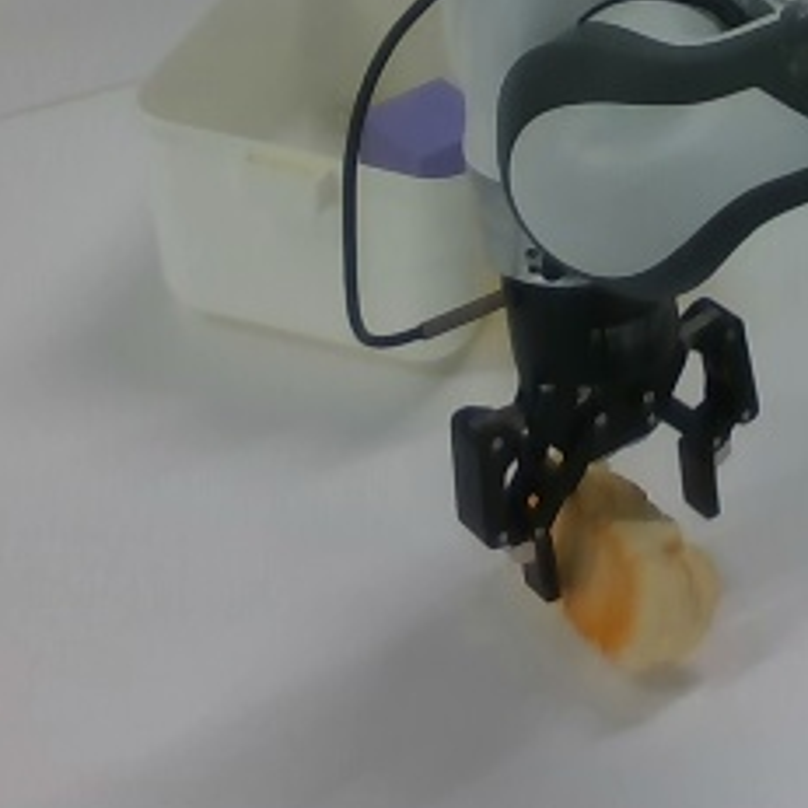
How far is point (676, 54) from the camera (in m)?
0.710
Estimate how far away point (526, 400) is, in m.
0.925
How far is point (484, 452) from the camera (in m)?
0.901
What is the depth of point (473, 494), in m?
0.931
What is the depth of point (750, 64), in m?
0.689
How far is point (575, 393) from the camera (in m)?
0.922
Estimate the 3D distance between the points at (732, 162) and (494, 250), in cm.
20.7
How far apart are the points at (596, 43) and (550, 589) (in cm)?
33.2
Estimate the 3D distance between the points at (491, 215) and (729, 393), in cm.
17.1
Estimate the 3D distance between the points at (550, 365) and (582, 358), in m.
0.016
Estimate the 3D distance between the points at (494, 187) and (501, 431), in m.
0.115
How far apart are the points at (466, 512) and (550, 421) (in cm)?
5.8
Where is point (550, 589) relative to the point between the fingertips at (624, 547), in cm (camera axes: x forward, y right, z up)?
-3.5, -3.1, -1.2
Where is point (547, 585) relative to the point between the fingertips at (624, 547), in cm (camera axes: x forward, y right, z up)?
-3.5, -3.3, -1.0
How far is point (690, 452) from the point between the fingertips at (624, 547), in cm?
5.3
